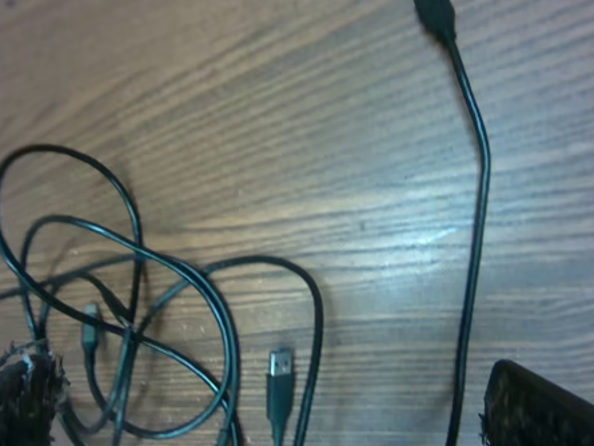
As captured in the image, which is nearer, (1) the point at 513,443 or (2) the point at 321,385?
(1) the point at 513,443

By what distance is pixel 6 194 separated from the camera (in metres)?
0.34

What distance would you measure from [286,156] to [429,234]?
95 millimetres

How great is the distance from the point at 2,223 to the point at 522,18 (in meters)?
0.38

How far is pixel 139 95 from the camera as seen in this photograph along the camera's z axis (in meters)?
0.30

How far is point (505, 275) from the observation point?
0.722 feet

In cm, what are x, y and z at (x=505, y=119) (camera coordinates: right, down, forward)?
(10.8, -5.4, 22.8)

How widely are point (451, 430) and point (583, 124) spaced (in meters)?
0.16

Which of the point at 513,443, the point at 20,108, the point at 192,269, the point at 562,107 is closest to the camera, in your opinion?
the point at 513,443

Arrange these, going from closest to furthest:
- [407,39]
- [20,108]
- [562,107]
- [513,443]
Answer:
[513,443] < [562,107] < [407,39] < [20,108]

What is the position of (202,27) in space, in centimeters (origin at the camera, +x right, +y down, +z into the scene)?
(-6.6, -13.5, 29.5)

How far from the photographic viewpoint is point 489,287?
0.726 ft

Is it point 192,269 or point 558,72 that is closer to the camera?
point 558,72

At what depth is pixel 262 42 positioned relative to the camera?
27.9 centimetres

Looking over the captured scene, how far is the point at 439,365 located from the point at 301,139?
147mm

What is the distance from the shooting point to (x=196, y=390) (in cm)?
26.4

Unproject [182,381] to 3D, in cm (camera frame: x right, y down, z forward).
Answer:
(-7.2, 9.9, 26.8)

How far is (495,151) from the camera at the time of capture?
0.748 ft

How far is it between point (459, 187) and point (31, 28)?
1.180 feet

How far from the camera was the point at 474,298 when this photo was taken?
0.731 ft

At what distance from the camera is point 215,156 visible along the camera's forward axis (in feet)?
0.92

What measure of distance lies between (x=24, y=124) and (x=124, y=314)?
184mm

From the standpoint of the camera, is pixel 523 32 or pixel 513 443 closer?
pixel 513 443
